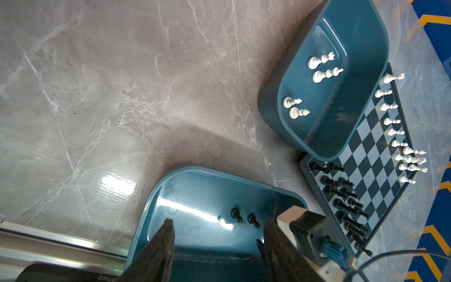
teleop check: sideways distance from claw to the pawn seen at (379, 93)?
It's 35.0 centimetres right.
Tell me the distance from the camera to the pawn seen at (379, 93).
Somewhere near 34.1 centimetres.
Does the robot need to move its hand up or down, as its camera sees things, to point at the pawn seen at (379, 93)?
That's a move up.
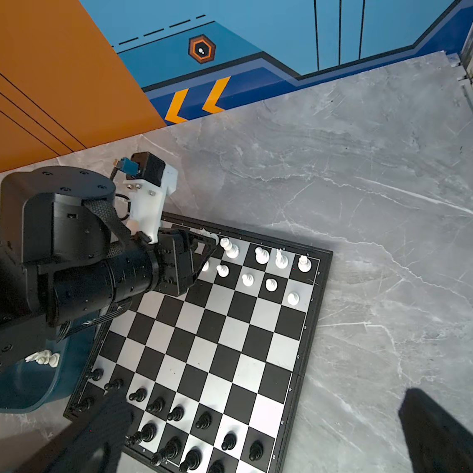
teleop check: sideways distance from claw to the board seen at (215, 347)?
It's 6.2 centimetres left.
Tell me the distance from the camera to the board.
Somewhere near 38.7 centimetres.
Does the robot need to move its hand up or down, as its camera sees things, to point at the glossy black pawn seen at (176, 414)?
That's a move down.
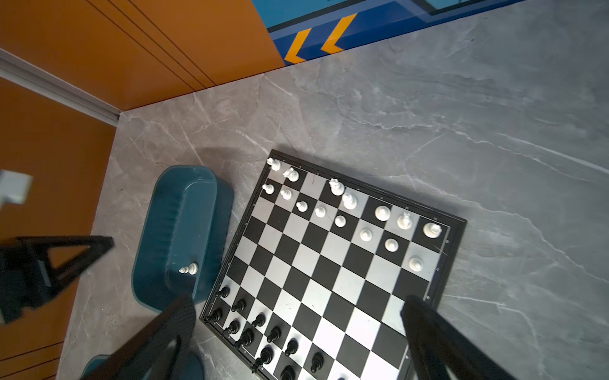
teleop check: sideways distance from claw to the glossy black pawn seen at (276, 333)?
It's 2.9 centimetres left.
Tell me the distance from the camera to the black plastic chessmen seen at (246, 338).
Somewhere near 33.3 centimetres.
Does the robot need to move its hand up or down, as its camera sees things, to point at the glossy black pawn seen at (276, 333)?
That's a move down.
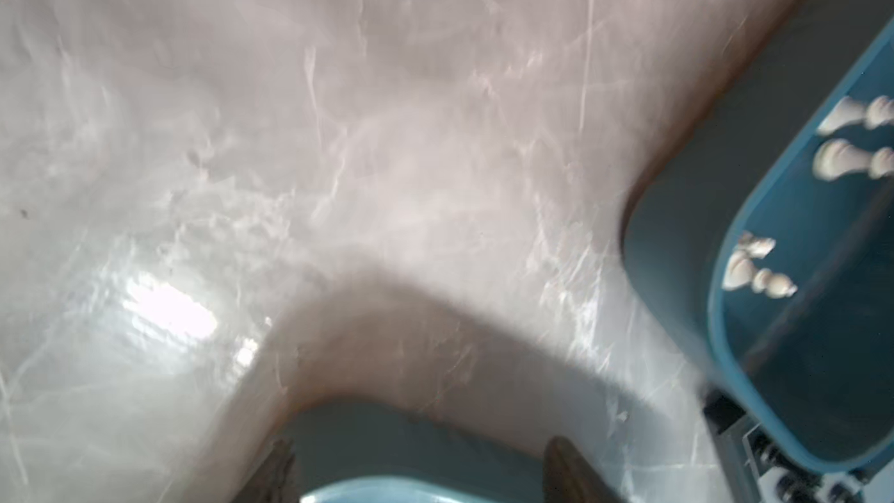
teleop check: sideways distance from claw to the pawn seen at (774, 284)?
It's 17.9 centimetres right.
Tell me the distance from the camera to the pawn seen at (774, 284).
Somewhere near 21.7 centimetres.
